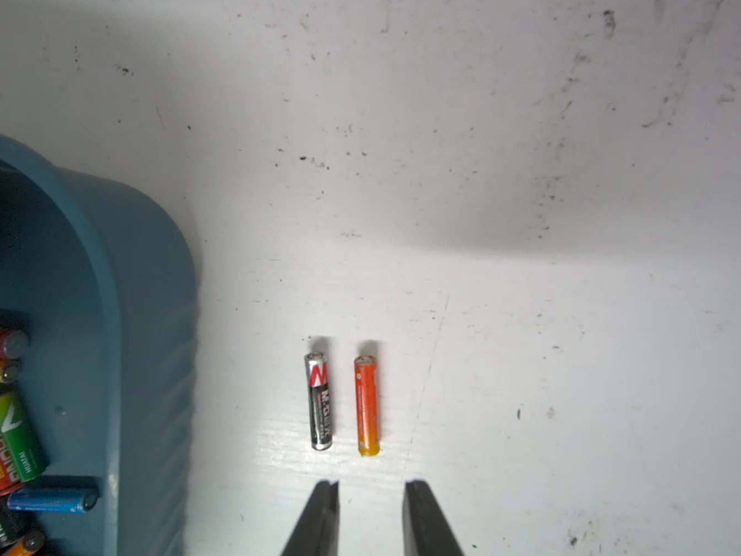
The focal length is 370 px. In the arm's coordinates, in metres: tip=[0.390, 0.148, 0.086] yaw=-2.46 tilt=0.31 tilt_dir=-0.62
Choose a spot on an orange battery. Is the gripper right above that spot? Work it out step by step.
Orange battery: pixel (367, 363)
Where the gripper would land: (377, 384)
Offset right in the image ≈ -0.005 m
Offset up in the image ≈ 0.010 m
Image right, in the arm's axes = (cos(yaw), sin(yaw)) = (cos(-2.46), sin(-2.46)) = (-0.777, -0.630)
Image up, in the arm's axes = (-sin(yaw), cos(yaw)) = (0.630, -0.777)
Move = offset right × image right + offset up × image up = -0.005 × (-0.777, -0.630) + 0.010 × (0.630, -0.777) = (0.010, -0.005) m
Target = tip + move = (0.390, 0.148) + (0.010, -0.005) = (0.400, 0.143) m
Length of the move = √(0.010² + (-0.005)²) = 0.011 m
Lined up (within 0.02 m)? 0.011 < 0.02, so yes
